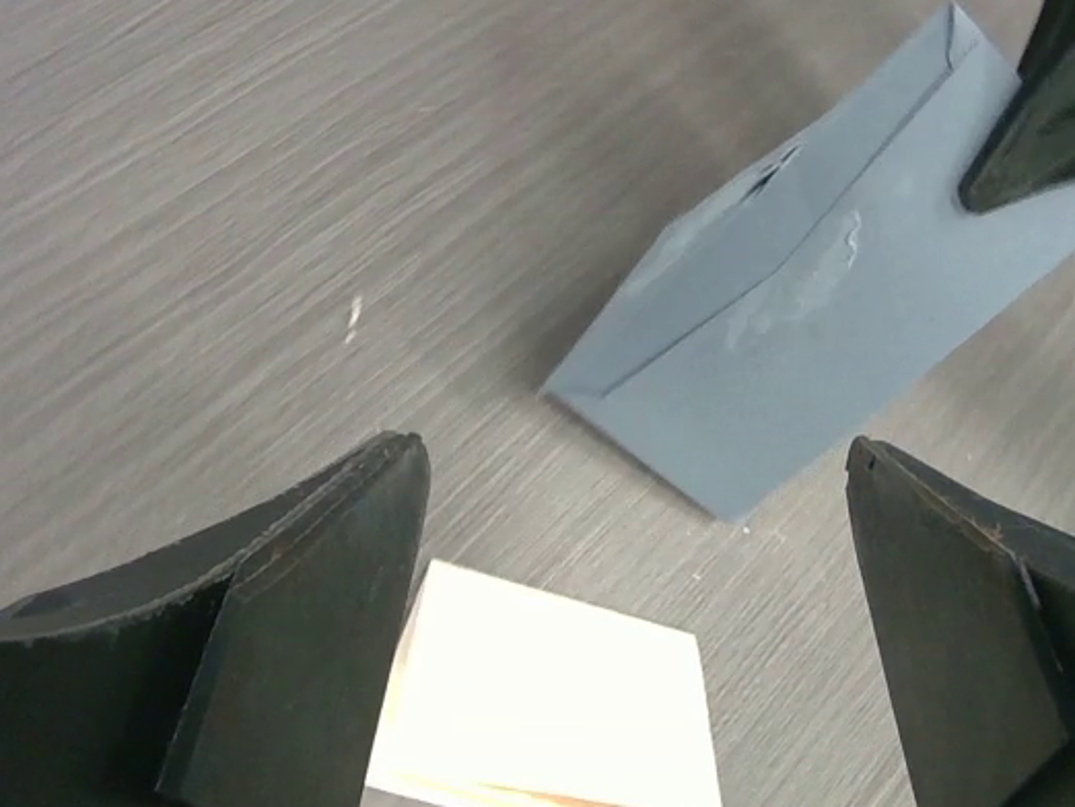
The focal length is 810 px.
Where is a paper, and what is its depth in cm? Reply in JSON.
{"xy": [542, 711], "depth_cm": 31.8}
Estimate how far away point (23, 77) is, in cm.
34.7
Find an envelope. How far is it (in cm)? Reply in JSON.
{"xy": [812, 289], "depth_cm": 31.9}
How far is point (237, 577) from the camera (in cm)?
8.1
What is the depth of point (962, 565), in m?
0.094
